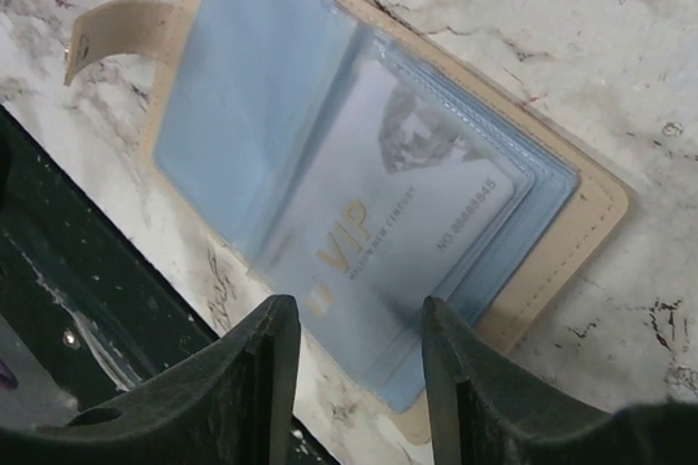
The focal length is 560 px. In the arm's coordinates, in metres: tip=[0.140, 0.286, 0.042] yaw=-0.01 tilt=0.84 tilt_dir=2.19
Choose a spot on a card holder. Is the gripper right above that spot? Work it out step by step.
Card holder: pixel (323, 122)
Where the gripper would land: (400, 286)
Error right in the image: about -0.025 m
Error up in the image: about 0.048 m
Image right, in the arm's axes = (cos(yaw), sin(yaw)) = (cos(-0.01), sin(-0.01)) = (1.000, -0.010)
Image up, in the arm's axes = (-sin(yaw), cos(yaw)) = (0.010, 1.000)
Move = error right * image right + error up * image up = -0.025 * (1.000, -0.010) + 0.048 * (0.010, 1.000) = (-0.025, 0.048) m
New position = tip + move = (0.140, 0.286) + (-0.025, 0.048) = (0.115, 0.334) m
Distance to move = sqrt((-0.025)^2 + 0.048^2) = 0.054 m
Lined up (within 0.02 m)? 0.054 >= 0.02, so no
